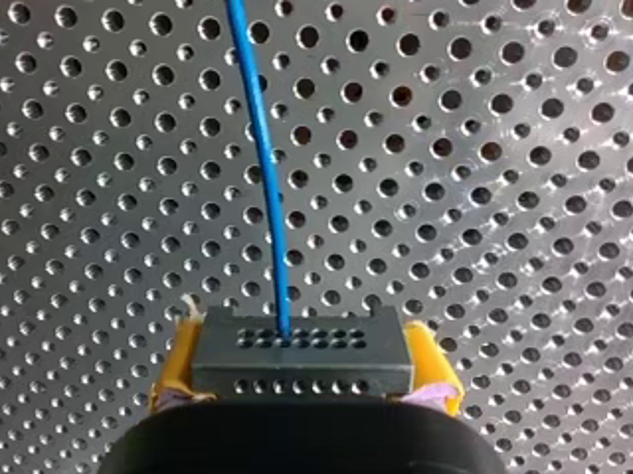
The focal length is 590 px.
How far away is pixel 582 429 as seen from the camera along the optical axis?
31.8cm

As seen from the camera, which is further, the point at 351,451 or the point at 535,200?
the point at 535,200

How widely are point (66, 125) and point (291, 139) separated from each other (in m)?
0.10

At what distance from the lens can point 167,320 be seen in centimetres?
30.7

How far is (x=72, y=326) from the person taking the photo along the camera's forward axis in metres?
0.31

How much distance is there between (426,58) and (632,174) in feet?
0.33

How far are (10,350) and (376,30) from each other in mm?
255

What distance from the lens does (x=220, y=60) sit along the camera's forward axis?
249 mm

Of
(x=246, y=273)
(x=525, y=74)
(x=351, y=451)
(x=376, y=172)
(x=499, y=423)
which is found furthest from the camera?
(x=499, y=423)

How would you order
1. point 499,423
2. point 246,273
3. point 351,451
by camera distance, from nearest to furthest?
point 351,451 < point 246,273 < point 499,423

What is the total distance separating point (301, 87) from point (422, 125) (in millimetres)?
54

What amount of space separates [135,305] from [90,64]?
122 mm

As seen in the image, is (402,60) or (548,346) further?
(548,346)

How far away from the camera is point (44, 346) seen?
0.32 metres

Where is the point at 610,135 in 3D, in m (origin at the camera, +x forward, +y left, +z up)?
(0.251, -0.120, 0.042)

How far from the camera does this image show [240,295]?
0.30 meters

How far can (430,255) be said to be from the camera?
280 millimetres

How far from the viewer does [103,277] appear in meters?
0.30

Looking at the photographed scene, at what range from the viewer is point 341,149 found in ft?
0.86

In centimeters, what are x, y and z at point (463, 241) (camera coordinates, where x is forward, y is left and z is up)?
(27.6, -6.7, -0.2)

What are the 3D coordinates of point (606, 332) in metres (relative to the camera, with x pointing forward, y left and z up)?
(0.291, -0.139, -0.046)

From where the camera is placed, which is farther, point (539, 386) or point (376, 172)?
point (539, 386)

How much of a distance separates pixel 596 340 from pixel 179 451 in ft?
0.88
